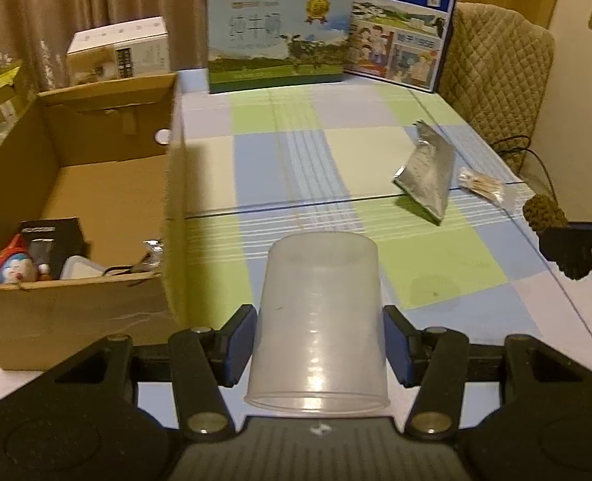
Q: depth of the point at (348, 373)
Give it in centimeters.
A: 12.4 cm.
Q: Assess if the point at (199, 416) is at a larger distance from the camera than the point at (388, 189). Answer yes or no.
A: No.
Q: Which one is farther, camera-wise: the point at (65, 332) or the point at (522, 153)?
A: The point at (522, 153).
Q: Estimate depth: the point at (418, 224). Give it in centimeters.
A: 46.3 cm.
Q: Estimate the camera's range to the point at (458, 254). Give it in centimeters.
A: 43.1 cm.
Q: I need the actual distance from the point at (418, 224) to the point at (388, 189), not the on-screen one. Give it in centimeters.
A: 7.3 cm.
